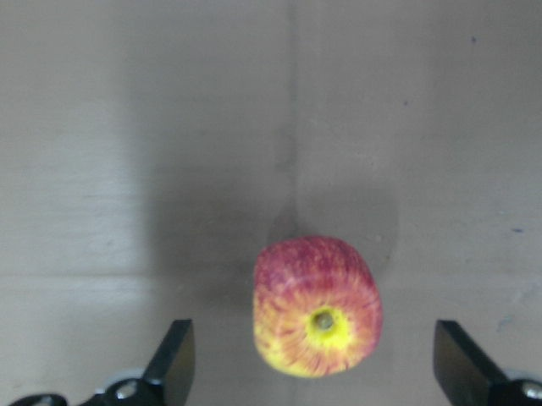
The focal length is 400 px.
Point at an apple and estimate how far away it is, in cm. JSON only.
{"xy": [317, 309], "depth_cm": 18.1}
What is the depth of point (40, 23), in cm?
20.5
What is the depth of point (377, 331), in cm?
18.7
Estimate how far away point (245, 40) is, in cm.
20.9
